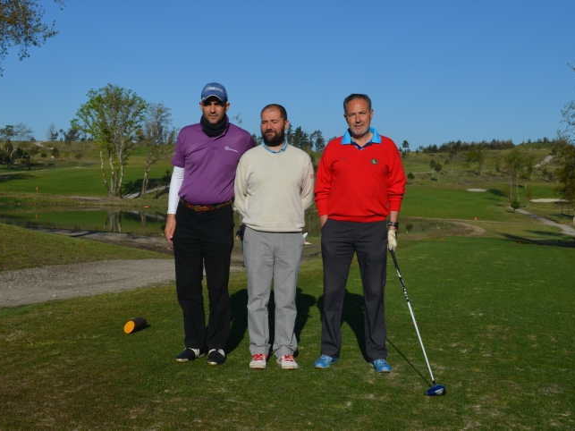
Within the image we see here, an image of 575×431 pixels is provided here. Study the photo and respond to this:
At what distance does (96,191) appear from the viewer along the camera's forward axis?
72647 millimetres

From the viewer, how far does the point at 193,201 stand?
19.2 feet

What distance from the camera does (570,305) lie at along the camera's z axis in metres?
9.19

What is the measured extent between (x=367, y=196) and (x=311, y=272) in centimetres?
952

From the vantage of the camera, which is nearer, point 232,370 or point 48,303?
point 232,370

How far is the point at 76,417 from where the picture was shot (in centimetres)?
410

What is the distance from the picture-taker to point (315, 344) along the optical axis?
21.0 feet

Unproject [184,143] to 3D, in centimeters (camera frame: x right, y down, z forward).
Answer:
(-103, -72, 589)

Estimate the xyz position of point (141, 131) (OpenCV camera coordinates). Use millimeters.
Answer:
(-16599, -9525, 66752)

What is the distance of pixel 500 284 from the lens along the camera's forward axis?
11.5 metres

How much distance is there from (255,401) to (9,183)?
252 feet

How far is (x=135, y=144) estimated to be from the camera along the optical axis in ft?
224

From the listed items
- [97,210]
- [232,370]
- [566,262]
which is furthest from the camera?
[97,210]

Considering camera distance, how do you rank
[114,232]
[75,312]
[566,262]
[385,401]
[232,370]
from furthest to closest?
[114,232]
[566,262]
[75,312]
[232,370]
[385,401]

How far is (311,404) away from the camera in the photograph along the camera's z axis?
4435 millimetres

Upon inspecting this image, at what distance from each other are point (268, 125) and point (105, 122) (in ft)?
205

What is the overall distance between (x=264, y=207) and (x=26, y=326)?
3850 mm

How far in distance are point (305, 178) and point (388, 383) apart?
2032 millimetres

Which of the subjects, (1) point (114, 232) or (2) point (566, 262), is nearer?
(2) point (566, 262)

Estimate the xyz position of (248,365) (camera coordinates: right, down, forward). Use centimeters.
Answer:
(-37, 141, 555)

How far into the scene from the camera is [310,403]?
4455 mm

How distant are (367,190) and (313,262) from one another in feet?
44.8

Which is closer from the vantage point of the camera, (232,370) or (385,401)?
(385,401)
